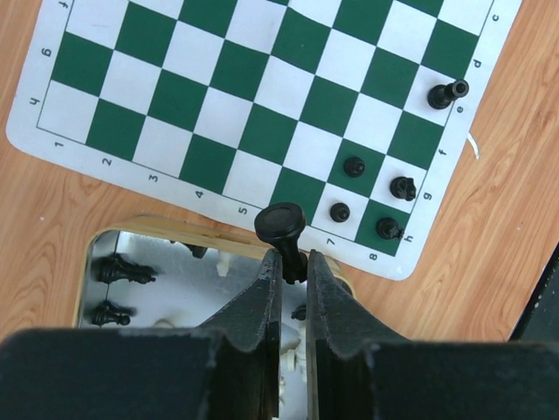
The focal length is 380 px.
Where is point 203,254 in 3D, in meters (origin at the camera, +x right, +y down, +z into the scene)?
(-0.060, 0.035, 0.303)

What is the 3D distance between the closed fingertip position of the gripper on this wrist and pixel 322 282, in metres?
0.042

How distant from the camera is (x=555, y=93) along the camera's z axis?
29.2 cm

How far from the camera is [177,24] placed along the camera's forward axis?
0.937 ft

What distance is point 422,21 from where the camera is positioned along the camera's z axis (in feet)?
0.935

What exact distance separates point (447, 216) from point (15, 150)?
343 mm

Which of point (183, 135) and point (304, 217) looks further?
point (183, 135)

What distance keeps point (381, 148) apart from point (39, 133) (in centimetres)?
26.2

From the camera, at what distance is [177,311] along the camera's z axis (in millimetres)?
309

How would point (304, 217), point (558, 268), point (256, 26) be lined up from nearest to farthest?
point (304, 217), point (256, 26), point (558, 268)

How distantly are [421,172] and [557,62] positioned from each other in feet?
0.463

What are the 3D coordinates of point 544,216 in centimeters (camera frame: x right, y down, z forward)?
(22.3, 0.5, 30.3)

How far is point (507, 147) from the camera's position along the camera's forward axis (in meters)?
0.297

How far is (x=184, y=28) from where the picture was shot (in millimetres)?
286

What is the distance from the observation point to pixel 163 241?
302 mm

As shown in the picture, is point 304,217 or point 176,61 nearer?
point 304,217

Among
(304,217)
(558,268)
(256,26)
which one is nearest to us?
(304,217)

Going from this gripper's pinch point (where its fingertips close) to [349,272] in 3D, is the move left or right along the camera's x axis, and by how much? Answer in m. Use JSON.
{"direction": "right", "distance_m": 0.051}

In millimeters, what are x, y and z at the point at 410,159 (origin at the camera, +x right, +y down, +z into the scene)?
(105, -40, 297)

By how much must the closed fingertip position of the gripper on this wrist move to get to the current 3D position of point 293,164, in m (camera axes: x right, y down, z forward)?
(0.005, -0.055, 0.148)

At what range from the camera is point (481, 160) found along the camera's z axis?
0.298 meters

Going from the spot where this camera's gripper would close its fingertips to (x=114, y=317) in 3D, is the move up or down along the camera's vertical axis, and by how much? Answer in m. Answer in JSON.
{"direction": "down", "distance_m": 0.065}

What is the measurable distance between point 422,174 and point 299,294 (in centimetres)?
13.8

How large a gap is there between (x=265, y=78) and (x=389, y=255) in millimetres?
171

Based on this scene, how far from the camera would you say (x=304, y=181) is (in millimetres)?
298

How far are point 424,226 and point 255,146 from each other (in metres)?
0.151
